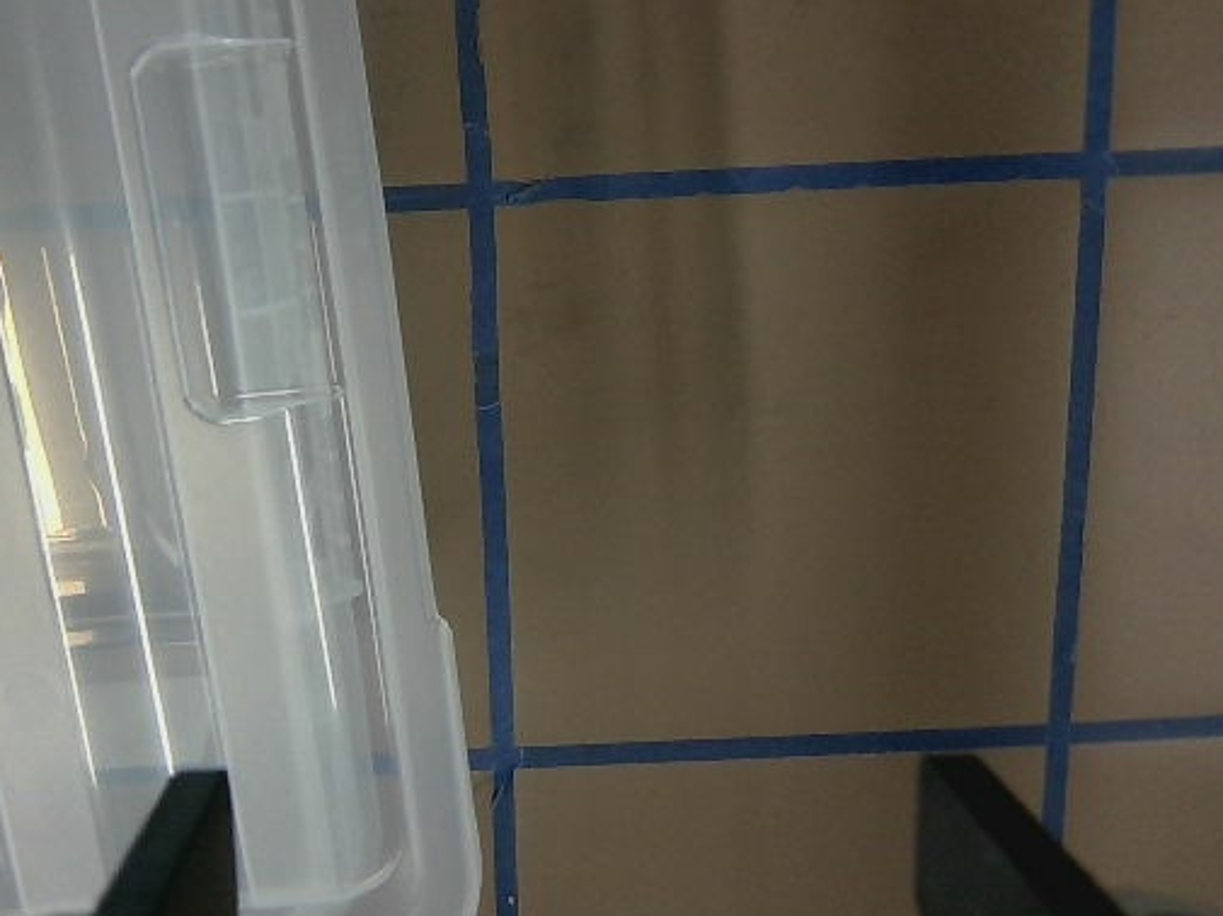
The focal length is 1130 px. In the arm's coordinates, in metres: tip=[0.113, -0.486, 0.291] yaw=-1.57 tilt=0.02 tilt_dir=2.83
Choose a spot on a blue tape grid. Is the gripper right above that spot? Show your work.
Blue tape grid: at (1095, 163)
Where the gripper would land: (521, 428)
Error right in the image ~ 0.221 m
Error up in the image ~ 0.099 m
Image right, in the arm's axes = (cos(yaw), sin(yaw)) = (cos(-1.57), sin(-1.57)) = (0.001, -1.000)
Image up, in the arm's axes = (-sin(yaw), cos(yaw)) = (1.000, 0.001)
Move = error right * image right + error up * image up = 0.221 * (0.001, -1.000) + 0.099 * (1.000, 0.001) = (0.099, -0.221) m
Goal = tip + move = (0.113, -0.486) + (0.099, -0.221) = (0.212, -0.707) m
Length of the move = sqrt(0.099**2 + (-0.221)**2) = 0.242 m
Lined up (within 0.02 m)? 0.242 >= 0.02, so no
